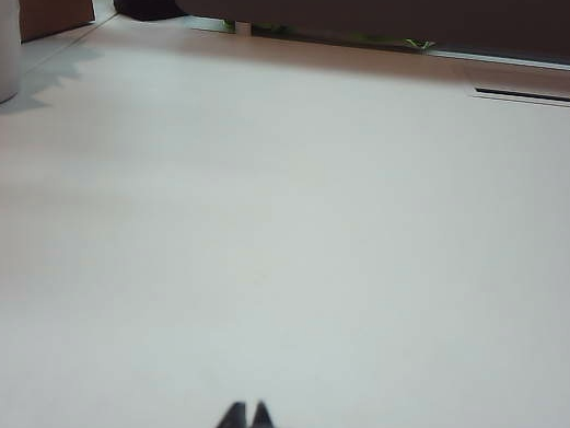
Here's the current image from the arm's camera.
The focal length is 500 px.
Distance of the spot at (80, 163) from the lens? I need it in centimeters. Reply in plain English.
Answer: From the viewpoint of this photo, the spot at (80, 163) is 41.1cm away.
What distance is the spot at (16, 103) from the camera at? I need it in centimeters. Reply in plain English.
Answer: The spot at (16, 103) has a depth from the camera of 49.4cm.
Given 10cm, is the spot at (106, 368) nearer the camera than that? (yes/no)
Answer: No
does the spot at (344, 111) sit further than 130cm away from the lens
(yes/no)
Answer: No
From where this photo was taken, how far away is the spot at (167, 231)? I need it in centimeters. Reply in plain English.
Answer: The camera sees the spot at (167, 231) at a depth of 34.6cm.
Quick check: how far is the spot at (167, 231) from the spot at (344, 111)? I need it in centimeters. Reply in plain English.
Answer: As the crow flies, the spot at (167, 231) to the spot at (344, 111) is 27.3cm.
